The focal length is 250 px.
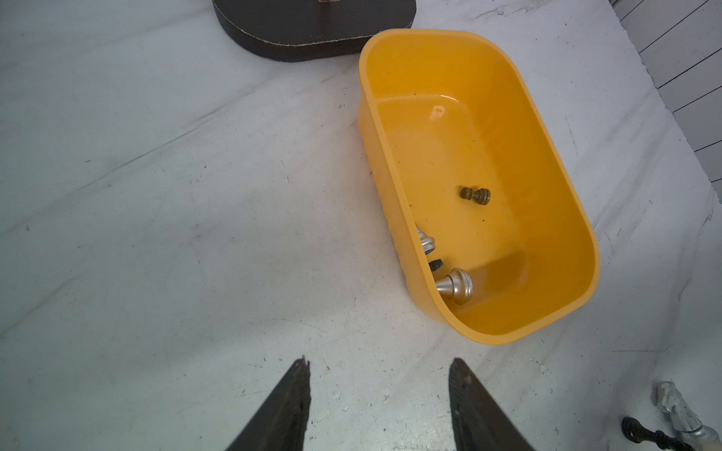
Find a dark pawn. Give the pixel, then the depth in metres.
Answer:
[475, 195], 0.254 metres

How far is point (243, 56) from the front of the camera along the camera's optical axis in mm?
235

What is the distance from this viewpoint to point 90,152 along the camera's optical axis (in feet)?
0.593

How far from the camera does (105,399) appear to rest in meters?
0.151

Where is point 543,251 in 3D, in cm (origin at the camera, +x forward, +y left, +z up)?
(24.5, -16.6, -2.3)

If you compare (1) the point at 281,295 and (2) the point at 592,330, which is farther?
(2) the point at 592,330

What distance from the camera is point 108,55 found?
7.94 inches

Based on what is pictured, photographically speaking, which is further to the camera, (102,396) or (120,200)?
(120,200)

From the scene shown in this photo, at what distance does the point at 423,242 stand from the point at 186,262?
0.573 feet

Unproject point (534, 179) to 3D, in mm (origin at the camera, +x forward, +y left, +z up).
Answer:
(242, -156, 41)

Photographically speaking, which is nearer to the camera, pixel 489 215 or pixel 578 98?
pixel 489 215

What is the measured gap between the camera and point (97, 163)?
0.591 ft

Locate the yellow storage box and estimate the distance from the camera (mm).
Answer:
[469, 136], 281 mm

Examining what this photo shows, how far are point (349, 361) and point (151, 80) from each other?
0.264 meters

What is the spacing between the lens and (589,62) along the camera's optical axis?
0.404 meters

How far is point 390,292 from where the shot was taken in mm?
215

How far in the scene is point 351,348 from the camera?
196mm

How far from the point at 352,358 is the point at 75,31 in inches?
12.74

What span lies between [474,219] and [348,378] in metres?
0.178
